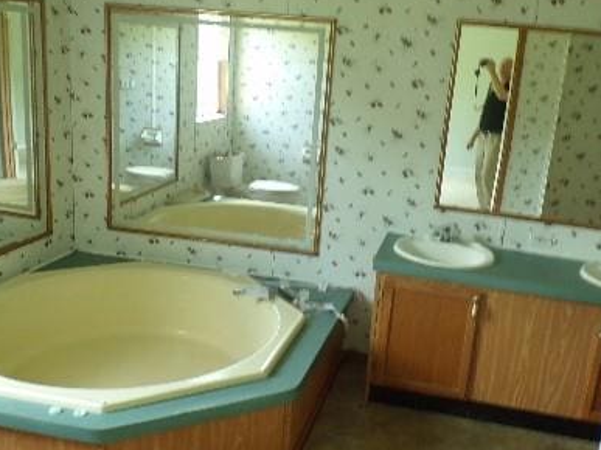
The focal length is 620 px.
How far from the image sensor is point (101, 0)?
3.36 m

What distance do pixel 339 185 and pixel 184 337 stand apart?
46.4 inches

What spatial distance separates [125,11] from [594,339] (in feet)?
9.29

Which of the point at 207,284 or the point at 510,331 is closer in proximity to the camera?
the point at 510,331

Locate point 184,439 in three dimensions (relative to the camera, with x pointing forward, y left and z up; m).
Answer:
(2.27, 0.42, -0.77)

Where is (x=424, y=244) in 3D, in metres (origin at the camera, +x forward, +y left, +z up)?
(3.18, -0.64, -0.10)

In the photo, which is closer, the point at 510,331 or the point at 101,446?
the point at 101,446

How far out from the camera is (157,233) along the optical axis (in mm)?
3626

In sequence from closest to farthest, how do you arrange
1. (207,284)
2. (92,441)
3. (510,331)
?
(92,441), (510,331), (207,284)

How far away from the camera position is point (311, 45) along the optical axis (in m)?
3.17

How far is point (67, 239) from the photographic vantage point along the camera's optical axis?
3703 mm

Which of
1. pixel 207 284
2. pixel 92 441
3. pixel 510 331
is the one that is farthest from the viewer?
pixel 207 284

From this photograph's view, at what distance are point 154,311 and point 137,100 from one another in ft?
3.85

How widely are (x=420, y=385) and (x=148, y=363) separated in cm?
136

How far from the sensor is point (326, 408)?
3054mm

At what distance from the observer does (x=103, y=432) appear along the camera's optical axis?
2.11 metres

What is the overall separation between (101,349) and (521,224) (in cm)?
224

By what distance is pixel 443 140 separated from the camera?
307 centimetres

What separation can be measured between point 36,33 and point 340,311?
2086mm

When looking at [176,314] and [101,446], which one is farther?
[176,314]

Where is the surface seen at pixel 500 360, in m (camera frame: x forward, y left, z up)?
(2.85, -0.93, -0.63)

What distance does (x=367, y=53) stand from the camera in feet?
10.1

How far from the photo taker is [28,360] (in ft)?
10.2
